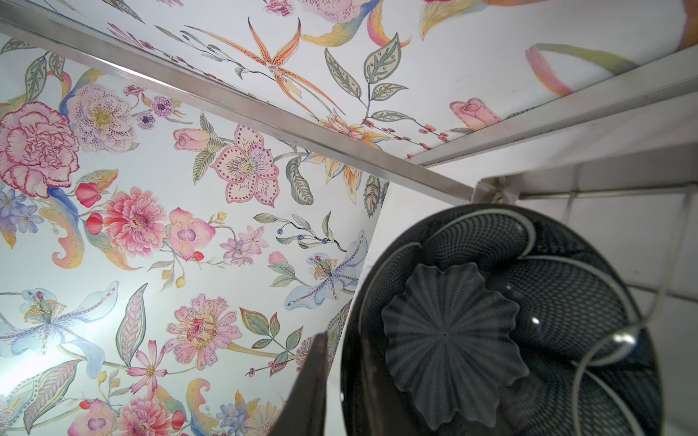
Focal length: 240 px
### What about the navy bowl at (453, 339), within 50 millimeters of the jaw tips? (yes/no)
No.

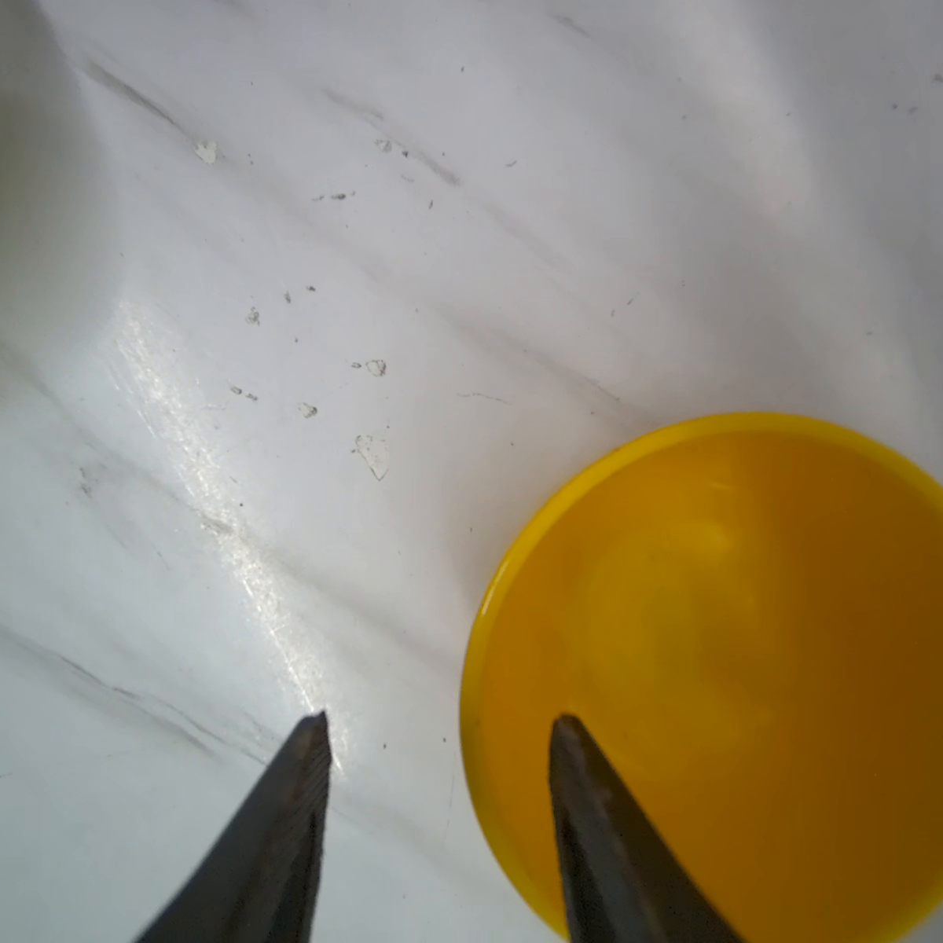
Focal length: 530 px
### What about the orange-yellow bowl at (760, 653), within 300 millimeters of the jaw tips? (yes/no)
Yes.

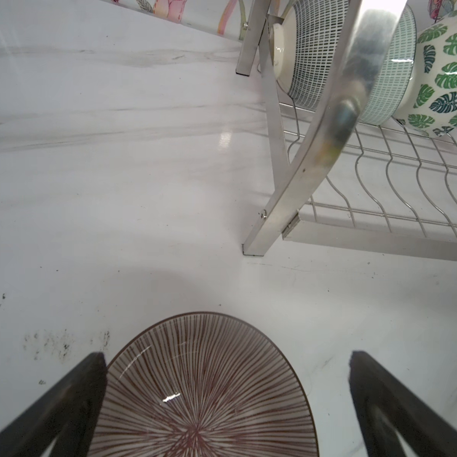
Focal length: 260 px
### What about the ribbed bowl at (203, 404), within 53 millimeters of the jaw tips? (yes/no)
No.

